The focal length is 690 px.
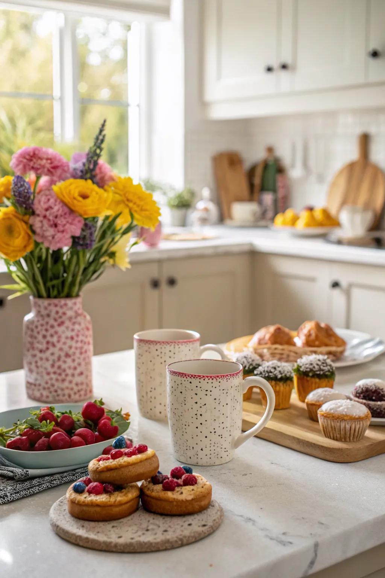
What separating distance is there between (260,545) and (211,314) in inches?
99.3

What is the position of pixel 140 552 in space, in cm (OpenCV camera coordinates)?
(-5, 26, 69)

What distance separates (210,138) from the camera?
12.9 feet

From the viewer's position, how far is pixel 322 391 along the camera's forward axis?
1055mm

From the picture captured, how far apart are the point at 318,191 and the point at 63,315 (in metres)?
2.75

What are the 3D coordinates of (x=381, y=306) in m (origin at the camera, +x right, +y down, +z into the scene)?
(0.74, 0.07, 2.72)

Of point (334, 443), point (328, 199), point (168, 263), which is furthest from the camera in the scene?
point (328, 199)

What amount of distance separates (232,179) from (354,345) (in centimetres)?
267

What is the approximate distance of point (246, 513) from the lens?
78 cm

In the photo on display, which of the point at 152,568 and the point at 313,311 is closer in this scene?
the point at 152,568

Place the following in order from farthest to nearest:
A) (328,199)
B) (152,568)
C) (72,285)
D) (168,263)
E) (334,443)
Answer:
(328,199), (168,263), (72,285), (334,443), (152,568)

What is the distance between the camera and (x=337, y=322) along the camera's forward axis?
2920mm

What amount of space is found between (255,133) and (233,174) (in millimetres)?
286

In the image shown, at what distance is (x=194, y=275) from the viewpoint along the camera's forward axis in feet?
10.1

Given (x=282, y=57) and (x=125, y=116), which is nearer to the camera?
(x=282, y=57)

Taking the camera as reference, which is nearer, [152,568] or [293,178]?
[152,568]

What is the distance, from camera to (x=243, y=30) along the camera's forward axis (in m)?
3.46

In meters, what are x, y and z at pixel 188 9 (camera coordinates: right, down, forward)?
(-0.02, -1.47, 3.66)

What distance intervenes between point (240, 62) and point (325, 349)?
251cm

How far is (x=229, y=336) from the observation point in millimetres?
3307

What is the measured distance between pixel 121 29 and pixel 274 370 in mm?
3152

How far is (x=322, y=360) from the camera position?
117 cm

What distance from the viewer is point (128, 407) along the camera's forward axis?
45.9 inches
